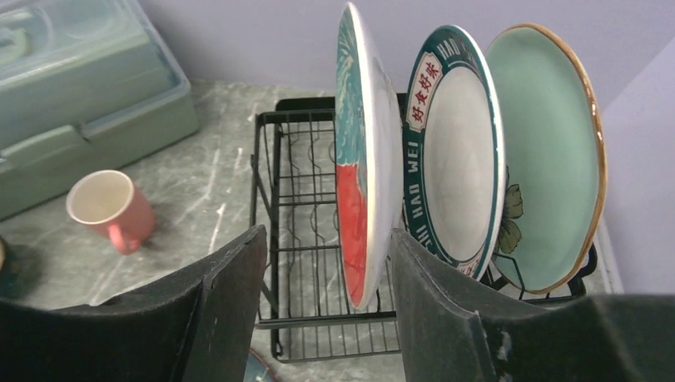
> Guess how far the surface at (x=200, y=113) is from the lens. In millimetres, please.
Somewhere near 687 millimetres.
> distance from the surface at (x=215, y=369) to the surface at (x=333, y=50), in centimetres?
I get 62.1 centimetres.
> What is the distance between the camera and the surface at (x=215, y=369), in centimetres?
About 9.0 centimetres from the camera.
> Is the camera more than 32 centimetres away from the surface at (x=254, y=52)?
yes
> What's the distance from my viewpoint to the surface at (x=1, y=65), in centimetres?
The camera is 44.3 centimetres from the surface at (x=1, y=65).
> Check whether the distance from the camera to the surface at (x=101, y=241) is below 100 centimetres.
yes
